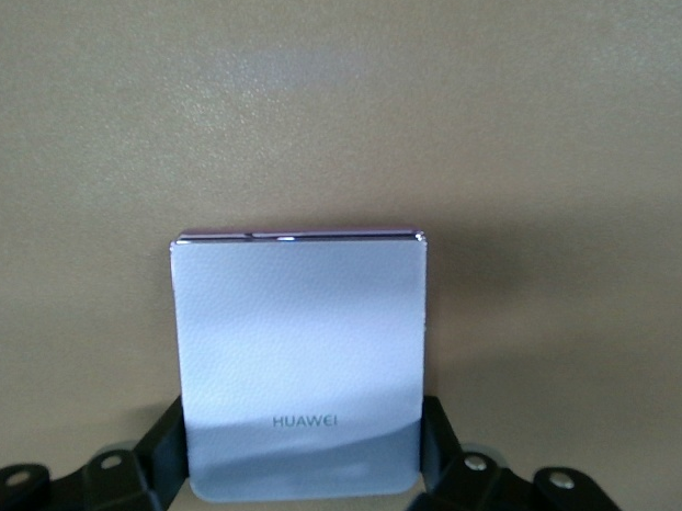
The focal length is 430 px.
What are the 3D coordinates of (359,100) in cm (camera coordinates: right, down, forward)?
(0.6, -4.8, 13.2)

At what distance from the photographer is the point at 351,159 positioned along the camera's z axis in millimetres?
134

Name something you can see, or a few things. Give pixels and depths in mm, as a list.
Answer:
- phone (303, 355): 124 mm

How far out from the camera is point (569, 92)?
5.22 inches

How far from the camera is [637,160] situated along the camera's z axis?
136mm

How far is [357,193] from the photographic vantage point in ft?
0.45

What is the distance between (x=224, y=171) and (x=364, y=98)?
50 millimetres

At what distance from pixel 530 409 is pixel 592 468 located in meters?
0.03

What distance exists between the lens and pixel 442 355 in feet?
0.47

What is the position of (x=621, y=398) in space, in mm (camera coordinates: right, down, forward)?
(99, 51, 149)

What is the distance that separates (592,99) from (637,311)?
7.3cm

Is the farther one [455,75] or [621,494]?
[621,494]

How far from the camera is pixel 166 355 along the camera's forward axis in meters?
0.14

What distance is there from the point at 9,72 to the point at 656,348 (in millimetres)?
229

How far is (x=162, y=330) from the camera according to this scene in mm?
140

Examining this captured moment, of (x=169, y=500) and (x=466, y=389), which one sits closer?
(x=169, y=500)

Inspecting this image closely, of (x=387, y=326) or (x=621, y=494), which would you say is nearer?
(x=387, y=326)

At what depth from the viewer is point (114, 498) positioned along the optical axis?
0.09m
